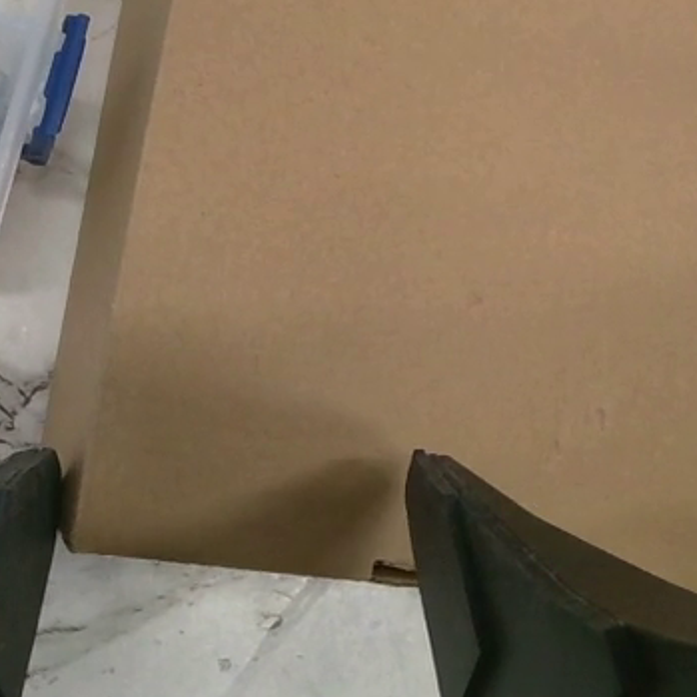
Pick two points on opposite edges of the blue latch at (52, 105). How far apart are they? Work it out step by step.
True size ≈ 3.2 cm
Edges: (34, 164), (82, 14)
Size in the image = √((82 − 34)² + (164 − 14)²) = 157 px
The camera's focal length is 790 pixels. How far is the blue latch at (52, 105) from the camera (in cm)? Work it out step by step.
Distance from the camera = focal length × true size ÷ size in the image = 790 × 3.2 ÷ 157 = 16.1 cm
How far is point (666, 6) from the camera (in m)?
0.18
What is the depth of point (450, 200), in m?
0.16
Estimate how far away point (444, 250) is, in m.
0.16
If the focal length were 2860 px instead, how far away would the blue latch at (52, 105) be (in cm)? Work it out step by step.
Distance from the camera = focal length × true size ÷ size in the image = 2860 × 3.2 ÷ 157 = 58.3 cm
